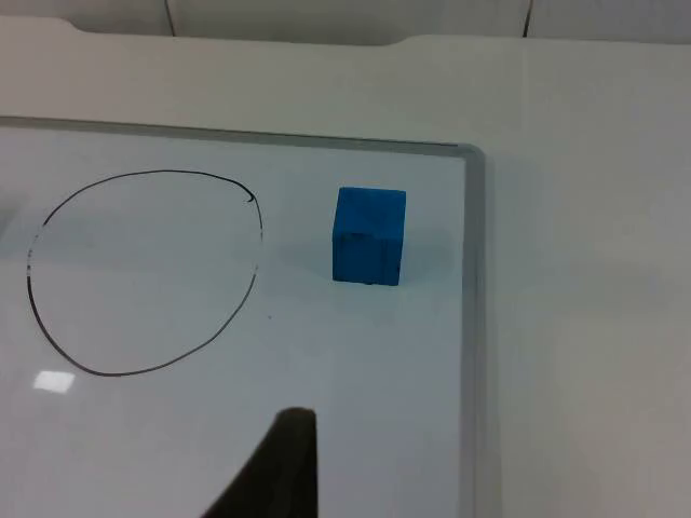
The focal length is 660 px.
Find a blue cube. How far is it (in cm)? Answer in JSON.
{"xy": [370, 215], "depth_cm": 45.7}
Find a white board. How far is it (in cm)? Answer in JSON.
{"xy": [143, 263], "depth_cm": 50.1}
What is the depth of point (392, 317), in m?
0.462
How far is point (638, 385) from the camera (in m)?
0.426
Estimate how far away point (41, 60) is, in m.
0.698
